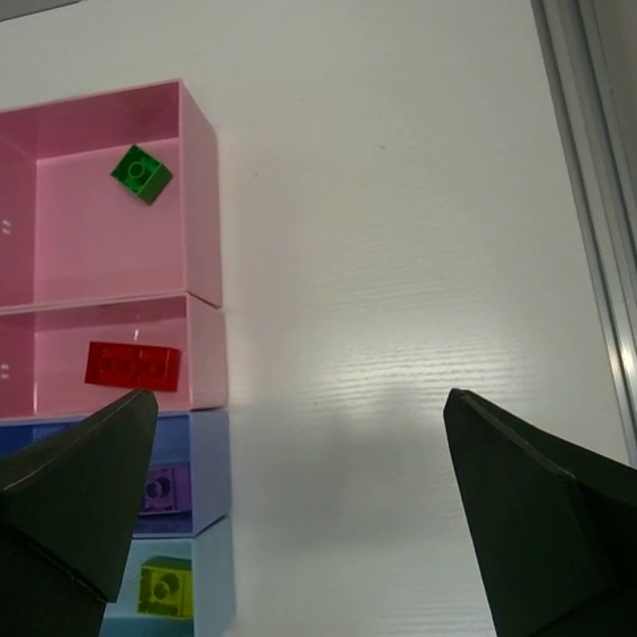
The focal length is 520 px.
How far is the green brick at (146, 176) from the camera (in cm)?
39.0
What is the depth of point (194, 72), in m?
0.431
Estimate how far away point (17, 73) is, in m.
0.460
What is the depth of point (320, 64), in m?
0.414
